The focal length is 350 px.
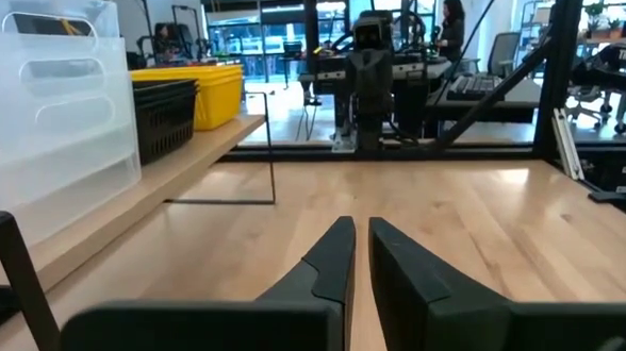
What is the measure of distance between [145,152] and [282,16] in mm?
4154

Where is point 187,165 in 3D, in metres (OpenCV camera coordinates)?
(-0.114, -0.009, 0.318)

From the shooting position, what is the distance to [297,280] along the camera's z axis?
0.07m

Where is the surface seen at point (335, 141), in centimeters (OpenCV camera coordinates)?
(5.5, -8.0, 82.2)

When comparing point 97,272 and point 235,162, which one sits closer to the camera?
point 97,272

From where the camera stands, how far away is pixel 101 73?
0.23m

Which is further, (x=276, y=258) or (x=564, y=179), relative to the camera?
(x=564, y=179)

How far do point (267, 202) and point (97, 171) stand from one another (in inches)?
13.98

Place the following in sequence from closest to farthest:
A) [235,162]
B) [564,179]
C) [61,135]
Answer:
1. [61,135]
2. [564,179]
3. [235,162]

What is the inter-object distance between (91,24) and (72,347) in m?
0.24

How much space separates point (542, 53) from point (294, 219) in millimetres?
584

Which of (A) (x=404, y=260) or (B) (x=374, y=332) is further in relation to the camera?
(B) (x=374, y=332)

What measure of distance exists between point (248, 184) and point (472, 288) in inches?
24.16

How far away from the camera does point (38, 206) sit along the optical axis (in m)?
0.19

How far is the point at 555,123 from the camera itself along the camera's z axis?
67.1 cm

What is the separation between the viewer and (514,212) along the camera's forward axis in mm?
493

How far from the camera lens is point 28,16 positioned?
17.7cm

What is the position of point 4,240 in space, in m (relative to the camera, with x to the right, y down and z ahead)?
(-0.133, 0.028, 0.152)

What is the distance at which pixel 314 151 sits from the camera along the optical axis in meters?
0.78

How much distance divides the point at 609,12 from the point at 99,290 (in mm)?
4581

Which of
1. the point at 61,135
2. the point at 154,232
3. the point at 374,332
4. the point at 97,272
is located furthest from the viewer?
the point at 154,232

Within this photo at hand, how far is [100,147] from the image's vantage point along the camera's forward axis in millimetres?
232

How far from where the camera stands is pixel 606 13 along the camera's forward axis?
324.5cm
